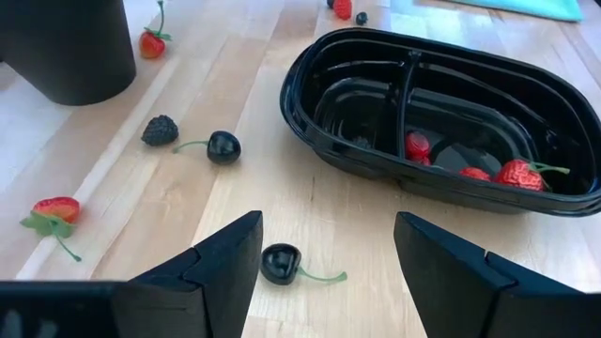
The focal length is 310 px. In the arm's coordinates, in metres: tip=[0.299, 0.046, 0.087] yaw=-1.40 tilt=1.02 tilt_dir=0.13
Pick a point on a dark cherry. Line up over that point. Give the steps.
Dark cherry: at (280, 263)
Spot straight below the gripper: (309, 300)
Error right in the picture ≈ -0.018 m
Error up in the picture ≈ 0.016 m
Picture right, in the arm's axes = (cos(yaw), sin(yaw)) = (cos(-1.40), sin(-1.40)) = (0.170, -0.985)
Picture up, in the arm's axes = (-sin(yaw), cos(yaw)) = (0.985, 0.170)
Move = error right * picture right + error up * picture up = -0.018 * (0.170, -0.985) + 0.016 * (0.985, 0.170) = (0.013, 0.020) m
Goal = tip + move = (0.299, 0.046) + (0.013, 0.020) = (0.312, 0.066) m
Length of the move = sqrt(0.013^2 + 0.020^2) = 0.024 m
Lined up to begin with (within 0.02 m)? 0.024 >= 0.02, so no
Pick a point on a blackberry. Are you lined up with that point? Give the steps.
Blackberry: at (161, 130)
Spot straight below the gripper: (309, 300)
Error right in the picture ≈ -0.116 m
Error up in the picture ≈ 0.117 m
Picture right, in the arm's axes = (cos(yaw), sin(yaw)) = (cos(-1.40), sin(-1.40)) = (0.170, -0.985)
Picture up, in the arm's axes = (-sin(yaw), cos(yaw)) = (0.985, 0.170)
Move = error right * picture right + error up * picture up = -0.116 * (0.170, -0.985) + 0.117 * (0.985, 0.170) = (0.096, 0.134) m
Goal = tip + move = (0.299, 0.046) + (0.096, 0.134) = (0.395, 0.180) m
Length of the move = sqrt(0.096^2 + 0.134^2) = 0.165 m
Lined up (within 0.02 m)? 0.165 >= 0.02, so no
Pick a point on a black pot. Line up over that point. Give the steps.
Black pot: at (65, 47)
Spot straight below the gripper: (309, 300)
Error right in the picture ≈ -0.180 m
Error up in the picture ≈ 0.151 m
Picture right, in the arm's axes = (cos(yaw), sin(yaw)) = (cos(-1.40), sin(-1.40)) = (0.170, -0.985)
Picture up, in the arm's axes = (-sin(yaw), cos(yaw)) = (0.985, 0.170)
Move = error right * picture right + error up * picture up = -0.180 * (0.170, -0.985) + 0.151 * (0.985, 0.170) = (0.118, 0.203) m
Goal = tip + move = (0.299, 0.046) + (0.118, 0.203) = (0.417, 0.249) m
Length of the move = sqrt(0.118^2 + 0.203^2) = 0.235 m
Lined up to begin with (within 0.02 m)? 0.235 >= 0.02, so no
